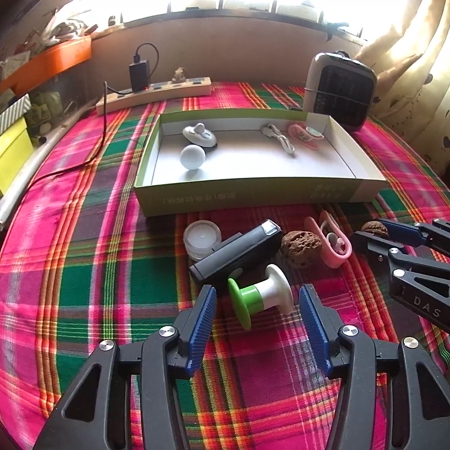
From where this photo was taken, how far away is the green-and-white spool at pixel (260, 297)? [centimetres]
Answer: 11.7 cm from the camera.
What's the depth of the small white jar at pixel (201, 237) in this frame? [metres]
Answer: Maybe 0.144 m.
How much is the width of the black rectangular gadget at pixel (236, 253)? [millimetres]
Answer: It's about 23 mm across.
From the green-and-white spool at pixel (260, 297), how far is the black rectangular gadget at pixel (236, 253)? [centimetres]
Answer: Just about 3.1 cm.
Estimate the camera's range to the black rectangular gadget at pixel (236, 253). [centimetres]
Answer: Approximately 13.0 cm.
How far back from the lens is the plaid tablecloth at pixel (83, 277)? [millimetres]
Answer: The plaid tablecloth at pixel (83, 277) sits about 128 mm away.
